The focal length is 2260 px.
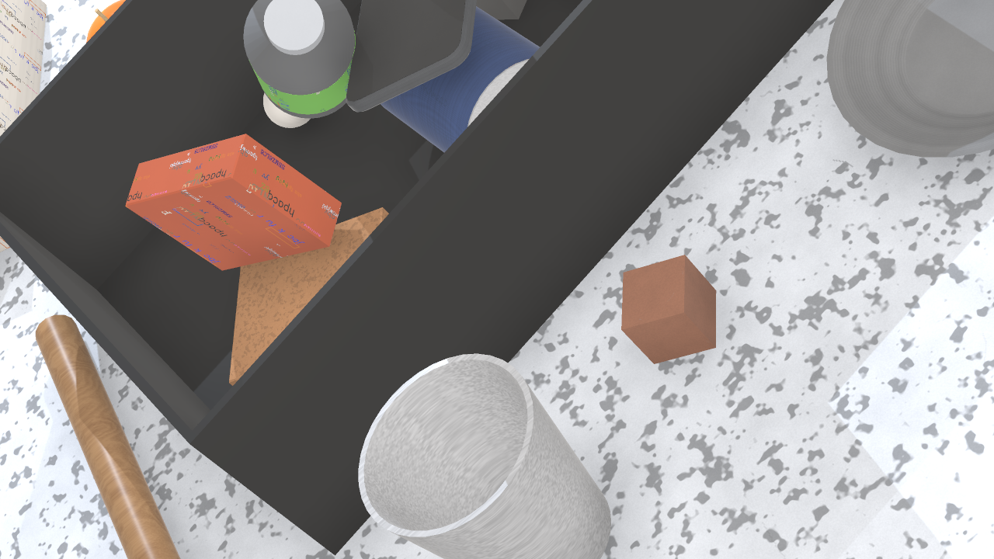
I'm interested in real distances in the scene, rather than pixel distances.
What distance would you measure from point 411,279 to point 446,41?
138mm

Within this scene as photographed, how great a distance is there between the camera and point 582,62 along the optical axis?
1078 millimetres

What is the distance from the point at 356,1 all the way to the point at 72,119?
0.19 meters

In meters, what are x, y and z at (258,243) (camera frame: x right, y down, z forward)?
(-0.127, -0.019, 1.206)

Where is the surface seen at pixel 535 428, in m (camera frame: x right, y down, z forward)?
(0.017, 0.065, 0.978)

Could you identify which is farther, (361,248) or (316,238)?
(316,238)

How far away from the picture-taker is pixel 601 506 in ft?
3.42

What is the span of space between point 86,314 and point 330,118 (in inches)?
8.92

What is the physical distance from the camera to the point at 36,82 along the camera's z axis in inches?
58.78

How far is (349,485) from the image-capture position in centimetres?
111.6

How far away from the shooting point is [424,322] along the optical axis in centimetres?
109.6

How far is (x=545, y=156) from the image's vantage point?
109.1 centimetres

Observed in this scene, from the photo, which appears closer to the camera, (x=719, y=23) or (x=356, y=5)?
(x=719, y=23)

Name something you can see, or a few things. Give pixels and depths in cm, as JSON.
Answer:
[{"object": "bottle", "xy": [301, 53], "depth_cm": 115.1}, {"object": "box", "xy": [234, 203], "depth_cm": 117.1}]

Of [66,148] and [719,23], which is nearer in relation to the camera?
[719,23]

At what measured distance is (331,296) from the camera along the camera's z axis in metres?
1.06

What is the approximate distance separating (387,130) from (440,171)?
8.89 inches

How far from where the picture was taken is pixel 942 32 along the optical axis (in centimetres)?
109.7
